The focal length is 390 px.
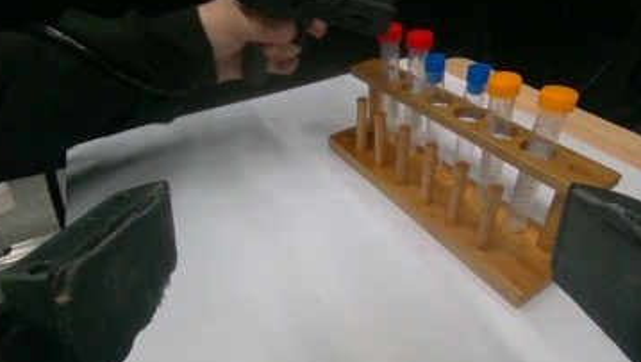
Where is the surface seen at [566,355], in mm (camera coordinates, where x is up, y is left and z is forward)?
(-107, -151, 236)

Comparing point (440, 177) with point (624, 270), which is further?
point (440, 177)

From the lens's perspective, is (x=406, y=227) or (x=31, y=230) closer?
(x=406, y=227)

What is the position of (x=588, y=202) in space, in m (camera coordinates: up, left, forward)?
(-0.004, -0.053, 0.077)

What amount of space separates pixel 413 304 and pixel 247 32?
0.256 meters

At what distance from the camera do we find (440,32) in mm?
1500

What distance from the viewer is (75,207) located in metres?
0.374

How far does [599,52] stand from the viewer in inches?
50.14

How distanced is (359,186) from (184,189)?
6.82 inches

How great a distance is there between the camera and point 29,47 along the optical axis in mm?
295

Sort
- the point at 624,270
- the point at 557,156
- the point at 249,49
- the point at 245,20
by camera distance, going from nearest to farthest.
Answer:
the point at 624,270, the point at 557,156, the point at 245,20, the point at 249,49

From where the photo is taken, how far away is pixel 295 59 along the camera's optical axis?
37.2cm

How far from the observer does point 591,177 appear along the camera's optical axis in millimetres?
234

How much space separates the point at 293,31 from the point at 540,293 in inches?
11.08

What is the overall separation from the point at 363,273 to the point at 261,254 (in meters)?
0.084

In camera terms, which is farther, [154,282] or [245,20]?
[245,20]

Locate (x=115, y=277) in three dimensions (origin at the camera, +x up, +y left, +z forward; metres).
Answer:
(-0.017, 0.035, 0.067)

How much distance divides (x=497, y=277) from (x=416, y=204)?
0.086 meters

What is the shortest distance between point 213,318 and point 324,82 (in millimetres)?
379

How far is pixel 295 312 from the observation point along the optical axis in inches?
10.66

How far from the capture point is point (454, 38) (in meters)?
1.526

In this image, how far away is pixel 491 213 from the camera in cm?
26.1

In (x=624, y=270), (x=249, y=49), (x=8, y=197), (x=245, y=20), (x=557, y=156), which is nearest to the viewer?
(x=624, y=270)
